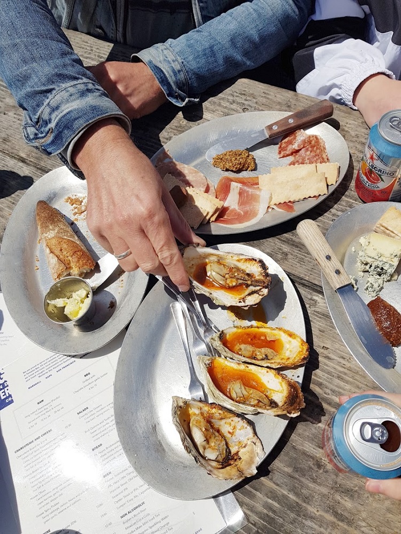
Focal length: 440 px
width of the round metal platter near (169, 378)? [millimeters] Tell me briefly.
Measured across, the round metal platter near (169, 378) comes to 186 millimetres.
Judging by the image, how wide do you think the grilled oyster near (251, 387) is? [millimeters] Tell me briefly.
The grilled oyster near (251, 387) is roughly 48 millimetres across.
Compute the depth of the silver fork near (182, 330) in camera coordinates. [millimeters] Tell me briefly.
In camera coordinates, the silver fork near (182, 330) has a depth of 485 millimetres.
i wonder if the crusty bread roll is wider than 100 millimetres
No.
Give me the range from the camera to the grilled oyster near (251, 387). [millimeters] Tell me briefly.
The distance from the camera to the grilled oyster near (251, 387) is 447 millimetres.
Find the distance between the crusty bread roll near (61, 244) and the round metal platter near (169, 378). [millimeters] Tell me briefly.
The crusty bread roll near (61, 244) and the round metal platter near (169, 378) are 212 millimetres apart.
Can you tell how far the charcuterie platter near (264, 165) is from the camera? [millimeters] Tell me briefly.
The charcuterie platter near (264, 165) sits 586 millimetres from the camera.
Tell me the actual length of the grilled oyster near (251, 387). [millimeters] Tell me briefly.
The overall length of the grilled oyster near (251, 387) works out to 106 millimetres.
